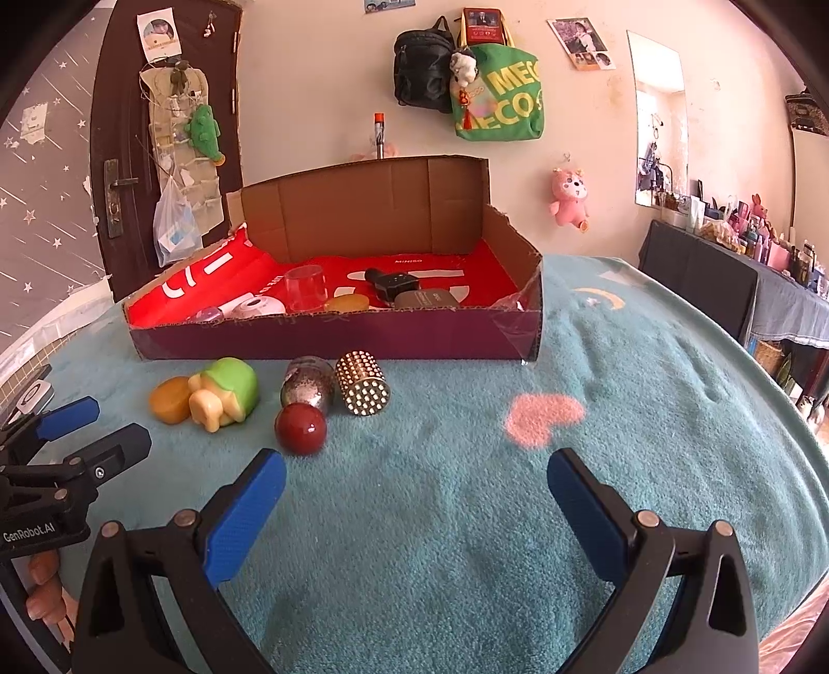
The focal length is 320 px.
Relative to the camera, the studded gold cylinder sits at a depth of 16 centimetres.
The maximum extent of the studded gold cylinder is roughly 4 centimetres.
